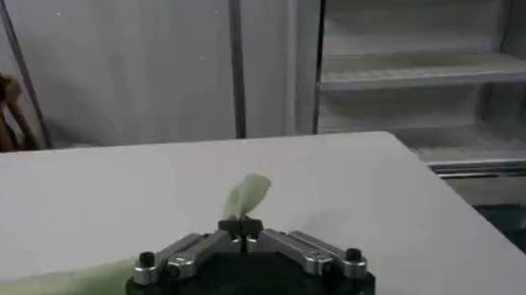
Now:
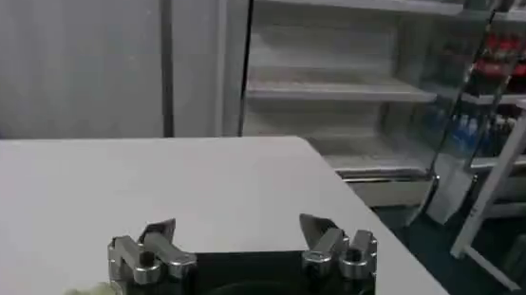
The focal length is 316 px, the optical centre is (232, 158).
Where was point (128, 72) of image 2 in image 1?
[201, 74]
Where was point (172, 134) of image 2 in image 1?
[244, 133]
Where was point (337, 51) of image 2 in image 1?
[425, 31]
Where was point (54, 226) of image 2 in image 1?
[142, 228]
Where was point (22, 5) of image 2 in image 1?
[107, 21]
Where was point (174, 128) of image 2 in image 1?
[246, 127]
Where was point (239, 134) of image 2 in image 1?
[315, 129]
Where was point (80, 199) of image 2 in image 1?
[164, 202]
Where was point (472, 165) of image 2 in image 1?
out of view
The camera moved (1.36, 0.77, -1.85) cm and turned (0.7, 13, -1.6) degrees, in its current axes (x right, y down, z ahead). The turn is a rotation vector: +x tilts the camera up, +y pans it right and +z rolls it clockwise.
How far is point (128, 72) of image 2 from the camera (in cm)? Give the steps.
Same point in image 1: (201, 74)
Lens distortion: small
Without the rotation = (201, 74) rotated by (-0.7, -13, 1.6) degrees = (128, 72)
Parallax in x = 128 - 128 = 0 px, too small to triangulate
Depth ≈ 175.0 cm
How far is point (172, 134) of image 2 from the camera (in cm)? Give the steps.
Same point in image 1: (244, 133)
Lens distortion: small
Without the rotation = (244, 133) rotated by (-0.7, -13, 1.6) degrees = (172, 136)
Parallax in y = 136 - 134 = 2 px, too small to triangulate
Depth ≈ 194.1 cm
